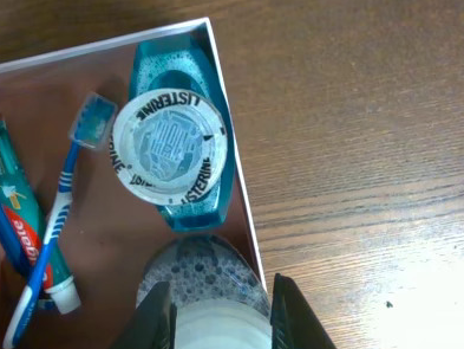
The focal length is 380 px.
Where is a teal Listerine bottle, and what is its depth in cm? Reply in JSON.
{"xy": [187, 139], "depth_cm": 10.1}
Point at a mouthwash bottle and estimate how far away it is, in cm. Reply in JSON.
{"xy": [174, 64], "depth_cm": 13.6}
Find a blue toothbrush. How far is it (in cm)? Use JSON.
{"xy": [95, 120], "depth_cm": 26.1}
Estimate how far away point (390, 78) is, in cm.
26.6
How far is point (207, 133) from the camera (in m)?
0.10
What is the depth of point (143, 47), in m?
0.14
